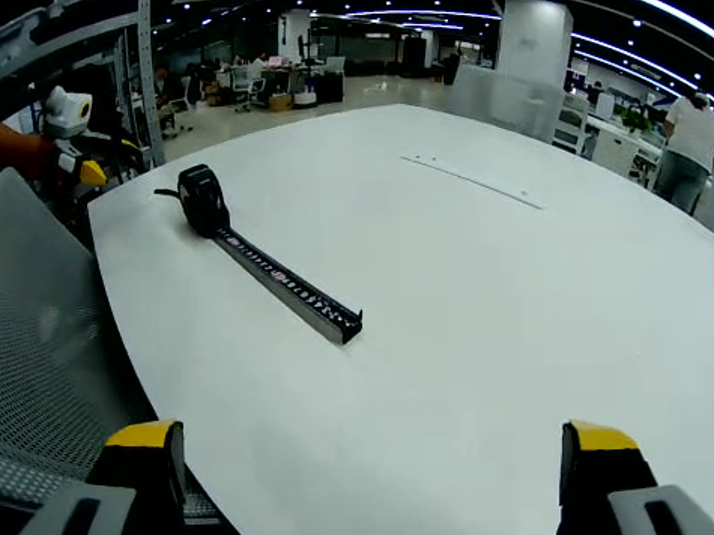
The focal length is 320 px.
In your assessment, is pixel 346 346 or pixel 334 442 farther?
pixel 346 346

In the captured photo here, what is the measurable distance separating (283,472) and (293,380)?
7.7 cm

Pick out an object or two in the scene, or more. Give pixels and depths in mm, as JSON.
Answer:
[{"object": "case", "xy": [203, 199], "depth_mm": 365}, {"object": "blade", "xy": [284, 284], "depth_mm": 307}]

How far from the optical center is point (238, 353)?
0.844ft

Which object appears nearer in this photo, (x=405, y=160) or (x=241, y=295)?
(x=241, y=295)

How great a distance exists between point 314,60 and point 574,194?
5.08m

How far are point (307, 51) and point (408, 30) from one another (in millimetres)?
2463

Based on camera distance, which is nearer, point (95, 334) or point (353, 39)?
point (95, 334)

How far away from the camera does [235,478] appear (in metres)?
0.17

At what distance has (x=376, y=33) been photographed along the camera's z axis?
5.28 meters

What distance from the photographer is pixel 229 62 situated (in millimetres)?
4651

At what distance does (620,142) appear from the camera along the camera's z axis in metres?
1.97

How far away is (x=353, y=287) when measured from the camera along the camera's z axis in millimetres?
327

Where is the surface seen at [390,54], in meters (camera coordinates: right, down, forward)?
(0.658, -4.412, 5.533)

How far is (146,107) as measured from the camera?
0.88m

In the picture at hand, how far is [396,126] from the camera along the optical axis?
0.87 meters

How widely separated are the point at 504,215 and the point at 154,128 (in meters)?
1.20

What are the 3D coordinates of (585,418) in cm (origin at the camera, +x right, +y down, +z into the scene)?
(19.6, 12.8, 19.9)
